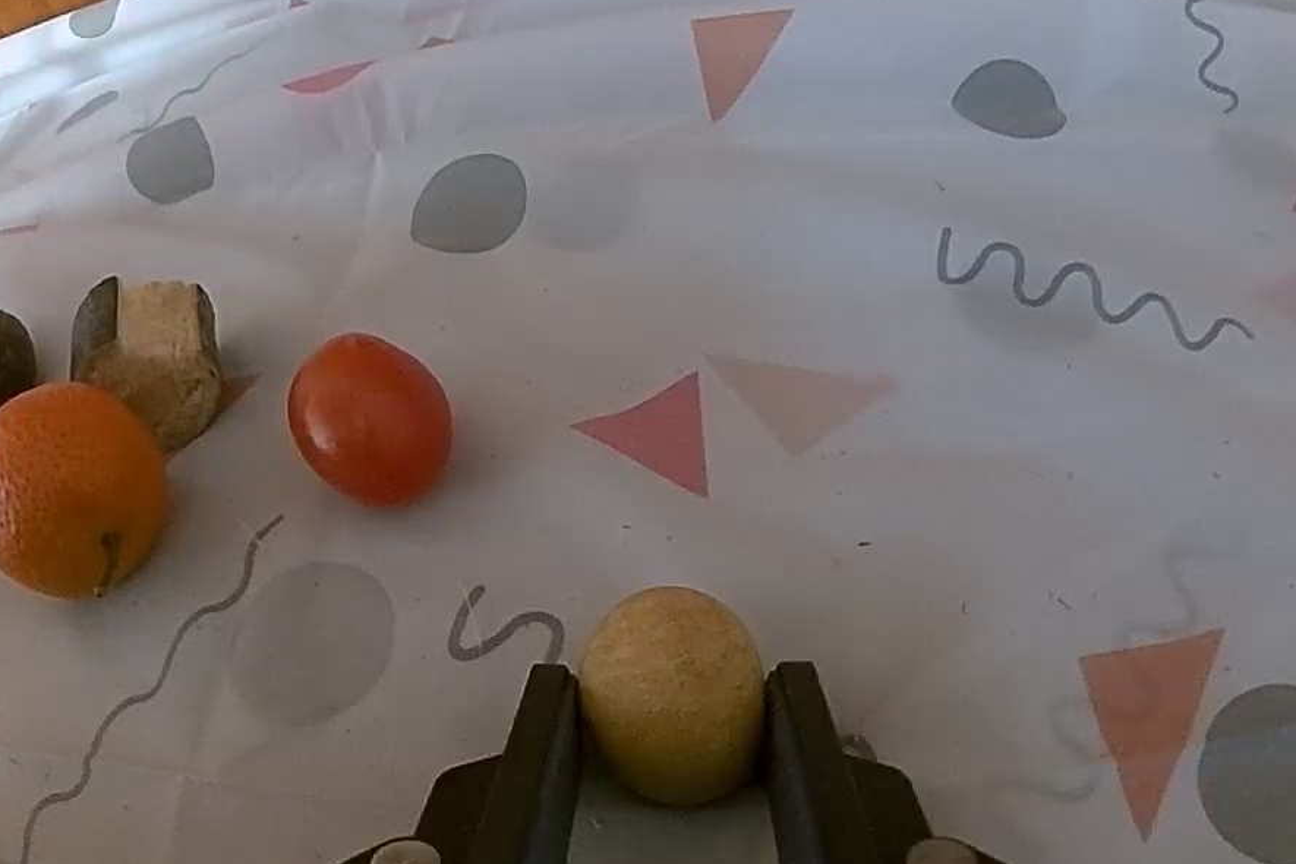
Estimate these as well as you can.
[request] Dragging a cursor across the photo from the left edge to the right edge, which would it pass first, the orange at (x=68, y=489) or the small yellow-brown round fruit at (x=669, y=674)?
[reply] The orange
[request] Taking error as where the robot ended minus where it should be, in image x increasing rightward: if it should be at the orange at (x=68, y=489) but ended at the small yellow-brown round fruit at (x=669, y=674), is the error negative or positive?
[reply] Positive
